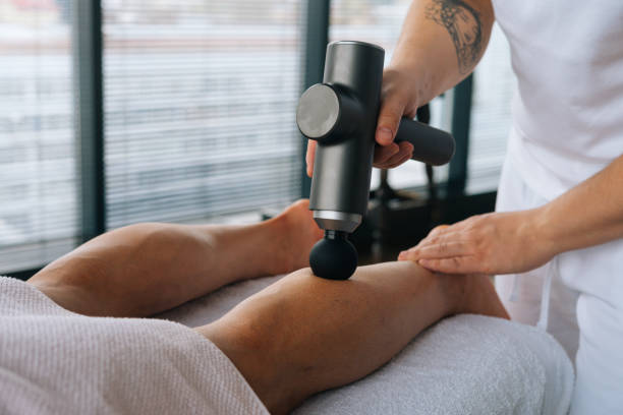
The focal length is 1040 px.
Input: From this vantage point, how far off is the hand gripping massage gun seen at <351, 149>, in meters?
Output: 1.042
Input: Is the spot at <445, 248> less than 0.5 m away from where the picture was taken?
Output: nope
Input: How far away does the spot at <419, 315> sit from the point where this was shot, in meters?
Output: 1.227
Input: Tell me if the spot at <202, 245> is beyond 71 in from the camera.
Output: nope
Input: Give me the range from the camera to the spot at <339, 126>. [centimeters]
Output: 101.7
